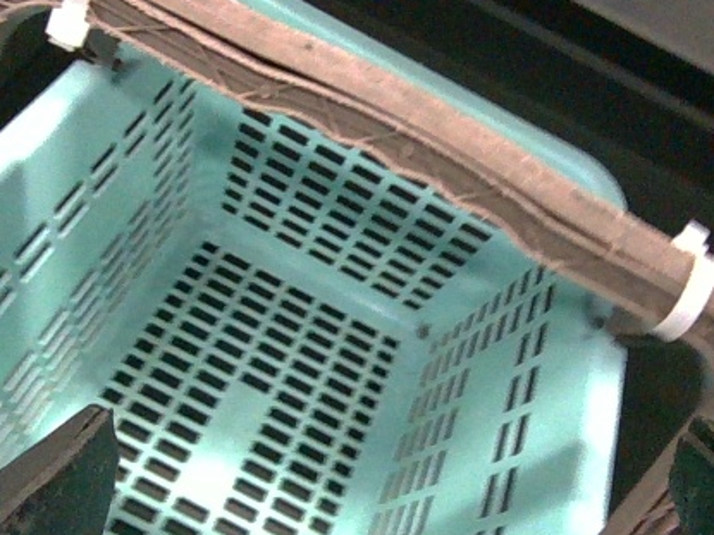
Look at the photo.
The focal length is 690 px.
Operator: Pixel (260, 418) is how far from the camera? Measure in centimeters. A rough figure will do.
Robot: 45 cm
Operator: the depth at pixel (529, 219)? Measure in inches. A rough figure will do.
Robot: 7 in
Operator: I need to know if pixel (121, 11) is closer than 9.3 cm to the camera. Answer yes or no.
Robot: no
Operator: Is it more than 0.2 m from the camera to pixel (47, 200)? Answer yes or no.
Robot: yes
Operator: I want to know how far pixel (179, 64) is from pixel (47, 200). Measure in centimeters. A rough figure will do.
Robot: 14 cm
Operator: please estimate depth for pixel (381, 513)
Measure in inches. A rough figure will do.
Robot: 17 in
